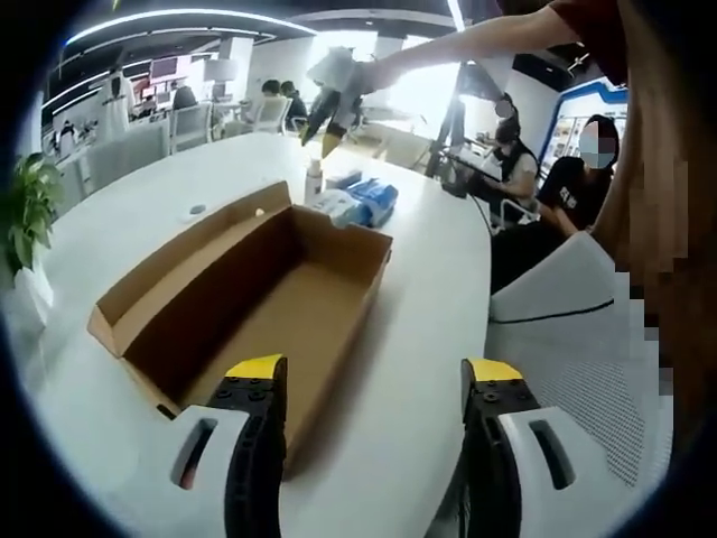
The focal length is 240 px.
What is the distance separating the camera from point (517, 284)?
0.349 m

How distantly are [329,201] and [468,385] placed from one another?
361 millimetres

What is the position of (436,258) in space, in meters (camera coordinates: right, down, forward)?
(0.131, -0.006, 0.448)

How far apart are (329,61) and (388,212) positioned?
1.192 feet

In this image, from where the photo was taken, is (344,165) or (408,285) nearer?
(408,285)

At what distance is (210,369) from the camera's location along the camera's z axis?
7.60 inches

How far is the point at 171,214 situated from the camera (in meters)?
0.378

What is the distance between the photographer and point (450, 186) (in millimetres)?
779

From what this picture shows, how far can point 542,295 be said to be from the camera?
0.926 feet

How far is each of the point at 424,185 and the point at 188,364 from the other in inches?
31.54

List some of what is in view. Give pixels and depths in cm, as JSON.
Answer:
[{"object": "white table", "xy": [426, 370], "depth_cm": 26.1}]

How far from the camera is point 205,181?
20.36 inches

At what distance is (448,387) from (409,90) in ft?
16.102

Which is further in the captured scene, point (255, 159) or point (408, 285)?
point (255, 159)

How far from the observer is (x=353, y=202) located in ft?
1.311

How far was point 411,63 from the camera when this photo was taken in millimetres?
294

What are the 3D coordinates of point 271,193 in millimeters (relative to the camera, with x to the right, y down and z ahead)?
(-146, -103, 328)

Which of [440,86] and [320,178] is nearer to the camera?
[320,178]
